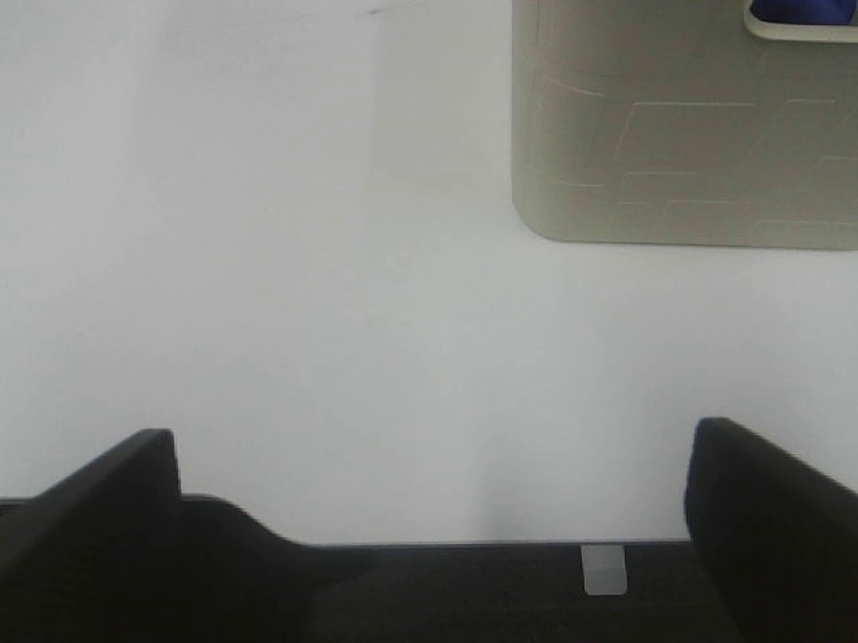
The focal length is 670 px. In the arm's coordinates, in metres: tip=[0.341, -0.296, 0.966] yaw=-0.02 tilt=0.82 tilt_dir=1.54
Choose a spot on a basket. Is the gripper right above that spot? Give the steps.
Basket: at (683, 135)
Spot straight below the gripper: (415, 558)
Gap right in the image: about 0.095 m
Gap up in the image: about 0.136 m
Image right, in the arm's axes = (cos(yaw), sin(yaw)) = (cos(-0.02), sin(-0.02)) = (1.000, -0.020)
Image up, in the arm's axes = (-sin(yaw), cos(yaw)) = (0.020, 1.000)
Move = gap right * image right + gap up * image up = 0.095 * (1.000, -0.020) + 0.136 * (0.020, 1.000) = (0.098, 0.134) m
Target = tip + move = (0.341, -0.296) + (0.098, 0.134) = (0.439, -0.162) m
Length of the move = sqrt(0.098^2 + 0.134^2) = 0.166 m
Lined up (within 0.02 m)? 0.166 >= 0.02, so no
